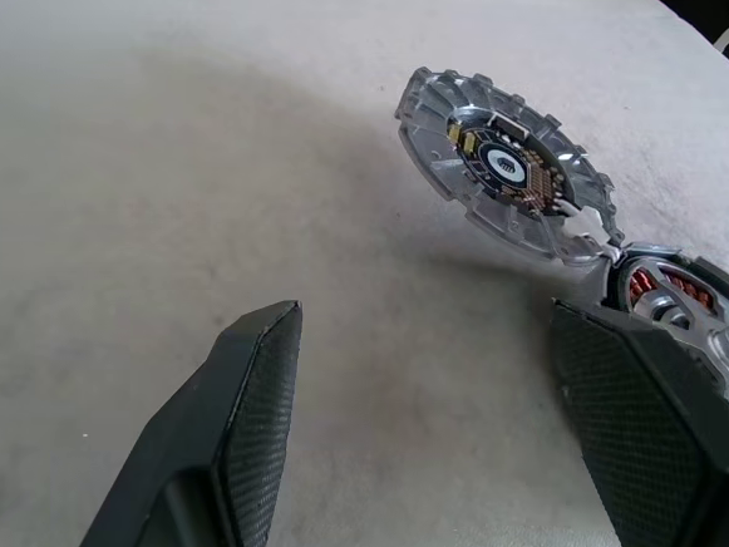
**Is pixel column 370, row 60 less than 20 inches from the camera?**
Yes.

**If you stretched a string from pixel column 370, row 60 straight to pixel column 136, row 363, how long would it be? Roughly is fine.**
About 7 inches.

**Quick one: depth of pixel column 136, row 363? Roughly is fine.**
About 5 inches.

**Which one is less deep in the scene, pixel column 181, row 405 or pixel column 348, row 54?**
Pixel column 181, row 405.

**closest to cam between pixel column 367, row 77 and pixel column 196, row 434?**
Pixel column 196, row 434.

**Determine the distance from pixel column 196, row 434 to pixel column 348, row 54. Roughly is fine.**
About 8 inches.

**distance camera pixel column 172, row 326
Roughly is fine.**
About 5 inches.

